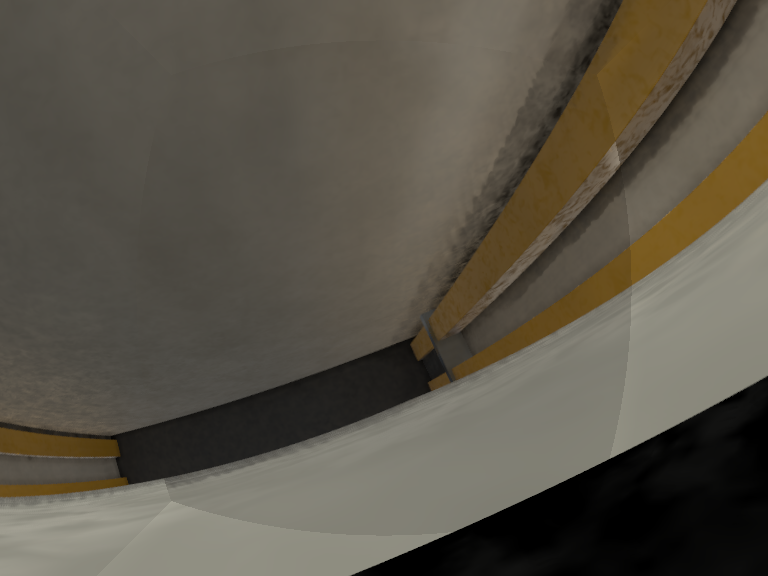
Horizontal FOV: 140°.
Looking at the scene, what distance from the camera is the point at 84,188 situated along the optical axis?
266mm

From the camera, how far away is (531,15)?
29.7 centimetres

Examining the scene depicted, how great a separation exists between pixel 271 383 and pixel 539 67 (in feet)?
5.895

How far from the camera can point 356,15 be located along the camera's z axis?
0.255 meters

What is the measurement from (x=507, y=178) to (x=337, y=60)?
53.8cm

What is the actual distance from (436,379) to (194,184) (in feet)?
5.254

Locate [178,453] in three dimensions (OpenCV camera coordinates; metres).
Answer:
(-1.306, 1.051, 1.511)

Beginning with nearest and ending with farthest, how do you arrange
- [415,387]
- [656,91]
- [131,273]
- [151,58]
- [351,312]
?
[151,58] < [656,91] < [131,273] < [351,312] < [415,387]

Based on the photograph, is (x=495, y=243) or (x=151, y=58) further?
(x=495, y=243)

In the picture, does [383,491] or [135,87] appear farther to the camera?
[135,87]

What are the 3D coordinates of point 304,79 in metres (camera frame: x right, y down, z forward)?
(-0.095, -0.248, 0.311)

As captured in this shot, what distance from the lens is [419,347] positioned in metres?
1.829

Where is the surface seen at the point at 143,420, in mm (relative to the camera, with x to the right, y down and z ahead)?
(-1435, 791, 1379)

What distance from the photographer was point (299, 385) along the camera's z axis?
1.809m

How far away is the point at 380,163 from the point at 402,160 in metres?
0.042

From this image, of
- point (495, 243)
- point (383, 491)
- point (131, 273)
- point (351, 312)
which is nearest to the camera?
point (383, 491)

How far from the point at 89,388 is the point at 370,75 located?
1.283 m

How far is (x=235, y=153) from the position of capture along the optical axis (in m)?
0.363

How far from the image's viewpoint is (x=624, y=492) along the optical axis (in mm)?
65

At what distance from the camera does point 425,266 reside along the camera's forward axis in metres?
1.008

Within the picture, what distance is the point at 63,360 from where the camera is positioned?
1.747ft

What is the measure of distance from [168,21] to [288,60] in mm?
145

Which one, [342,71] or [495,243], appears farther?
[495,243]
